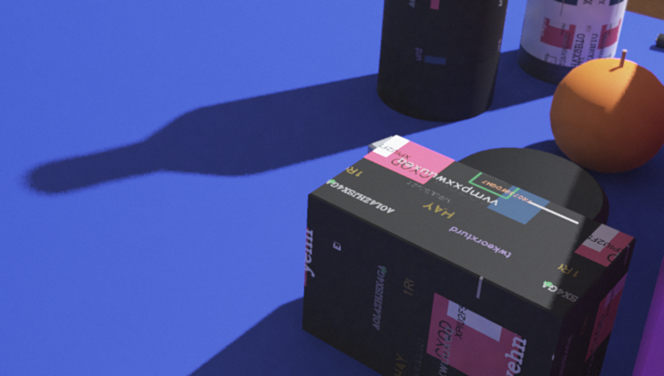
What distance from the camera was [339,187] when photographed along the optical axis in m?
0.435

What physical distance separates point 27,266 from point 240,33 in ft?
0.930

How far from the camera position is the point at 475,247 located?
1.329 feet

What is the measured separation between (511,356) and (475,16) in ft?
0.864

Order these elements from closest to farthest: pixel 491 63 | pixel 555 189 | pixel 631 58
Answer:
pixel 555 189
pixel 491 63
pixel 631 58

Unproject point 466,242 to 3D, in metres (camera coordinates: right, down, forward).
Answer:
(0.053, 0.022, 0.407)

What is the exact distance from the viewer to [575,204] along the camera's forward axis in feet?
1.666

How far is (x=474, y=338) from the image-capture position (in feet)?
1.331

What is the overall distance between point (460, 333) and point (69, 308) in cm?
18.8

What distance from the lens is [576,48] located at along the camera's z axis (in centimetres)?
67.0

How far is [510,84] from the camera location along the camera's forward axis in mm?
684

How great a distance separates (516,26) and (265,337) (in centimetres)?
38.6

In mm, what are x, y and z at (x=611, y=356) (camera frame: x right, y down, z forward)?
(128, 77, 469)

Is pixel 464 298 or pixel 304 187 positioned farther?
pixel 304 187

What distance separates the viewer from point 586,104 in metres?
0.565

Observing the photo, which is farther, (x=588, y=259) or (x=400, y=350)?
(x=400, y=350)

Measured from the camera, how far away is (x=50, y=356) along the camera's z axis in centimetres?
45.2
